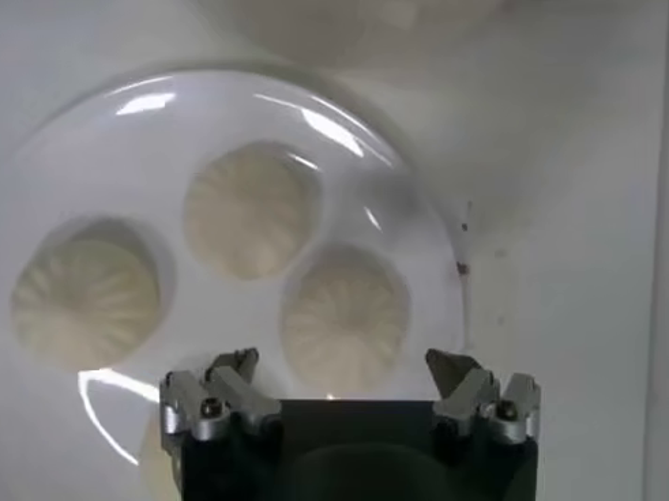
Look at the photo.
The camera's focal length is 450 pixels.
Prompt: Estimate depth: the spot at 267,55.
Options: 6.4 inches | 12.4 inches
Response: 12.4 inches

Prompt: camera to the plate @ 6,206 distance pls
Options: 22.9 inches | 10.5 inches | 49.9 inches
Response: 10.5 inches

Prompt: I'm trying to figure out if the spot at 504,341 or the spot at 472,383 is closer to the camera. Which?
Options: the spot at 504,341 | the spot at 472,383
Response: the spot at 472,383

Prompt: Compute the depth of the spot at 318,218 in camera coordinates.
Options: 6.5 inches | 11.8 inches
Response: 11.8 inches

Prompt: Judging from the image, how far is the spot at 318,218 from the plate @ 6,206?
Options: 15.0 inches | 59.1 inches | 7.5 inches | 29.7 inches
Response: 7.5 inches

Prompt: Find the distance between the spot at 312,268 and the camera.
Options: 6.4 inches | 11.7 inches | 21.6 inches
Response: 11.7 inches

